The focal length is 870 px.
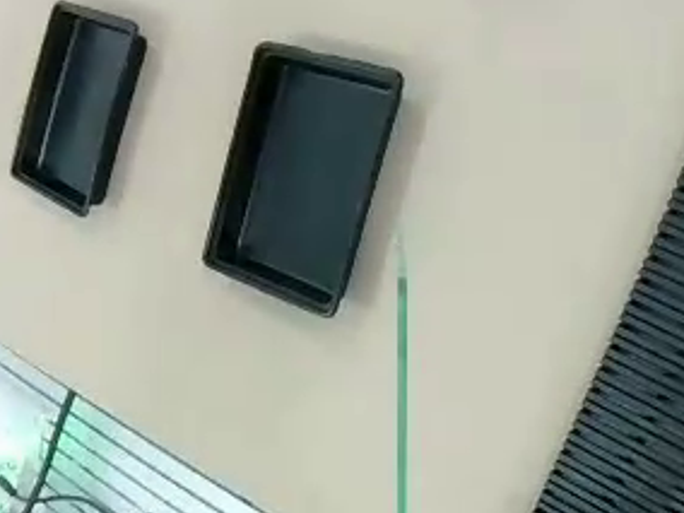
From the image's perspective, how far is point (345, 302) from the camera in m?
0.676

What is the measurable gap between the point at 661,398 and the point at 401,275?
0.218 m

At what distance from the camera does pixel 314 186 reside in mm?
690

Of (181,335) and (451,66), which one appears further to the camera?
(181,335)

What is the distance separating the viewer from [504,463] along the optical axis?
0.603 m

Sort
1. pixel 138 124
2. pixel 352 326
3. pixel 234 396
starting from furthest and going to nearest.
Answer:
pixel 138 124 → pixel 234 396 → pixel 352 326

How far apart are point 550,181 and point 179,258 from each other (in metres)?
0.349

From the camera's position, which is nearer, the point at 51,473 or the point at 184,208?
the point at 184,208

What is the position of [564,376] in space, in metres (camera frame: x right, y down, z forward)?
(0.154, 0.082, 0.579)

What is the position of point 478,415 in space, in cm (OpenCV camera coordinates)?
(9.9, 11.5, 61.6)

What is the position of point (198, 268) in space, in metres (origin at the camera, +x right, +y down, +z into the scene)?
(-0.127, 0.009, 0.760)

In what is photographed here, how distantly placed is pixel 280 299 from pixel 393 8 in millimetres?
252

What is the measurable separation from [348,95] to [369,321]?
0.179 metres

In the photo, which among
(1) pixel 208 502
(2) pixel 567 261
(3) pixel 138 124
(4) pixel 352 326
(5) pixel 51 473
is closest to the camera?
(2) pixel 567 261

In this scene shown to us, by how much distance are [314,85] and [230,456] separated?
12.87 inches

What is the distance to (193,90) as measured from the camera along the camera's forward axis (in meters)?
0.763

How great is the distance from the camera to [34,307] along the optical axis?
889 mm

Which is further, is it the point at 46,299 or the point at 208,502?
the point at 208,502

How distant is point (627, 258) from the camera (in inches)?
21.89

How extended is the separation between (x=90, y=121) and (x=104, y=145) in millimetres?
62

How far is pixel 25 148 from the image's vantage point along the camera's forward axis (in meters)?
0.862

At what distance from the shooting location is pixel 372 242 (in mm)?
664

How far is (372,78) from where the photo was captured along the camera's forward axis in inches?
25.07
